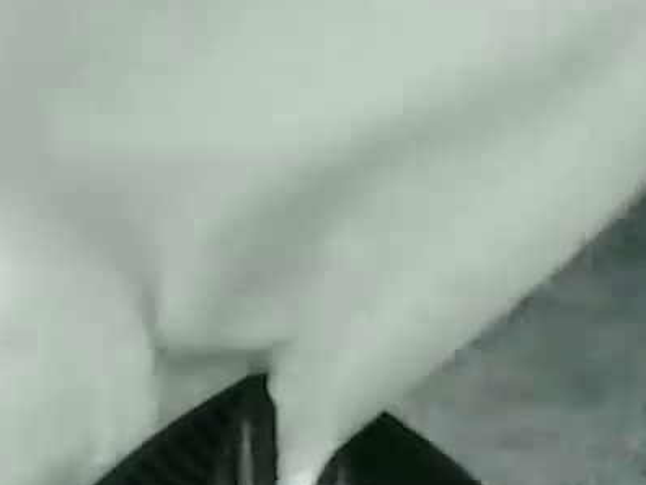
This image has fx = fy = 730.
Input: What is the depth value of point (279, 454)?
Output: Approx. 6.0 in.
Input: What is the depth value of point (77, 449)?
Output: Approx. 6.0 in.
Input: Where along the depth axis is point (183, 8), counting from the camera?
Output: Approx. 5.3 in.
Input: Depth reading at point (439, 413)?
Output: Approx. 5.4 in.
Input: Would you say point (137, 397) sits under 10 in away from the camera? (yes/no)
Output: Yes.
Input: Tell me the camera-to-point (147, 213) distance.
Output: Approx. 5.7 in.
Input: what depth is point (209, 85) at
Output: Approx. 5.5 in.
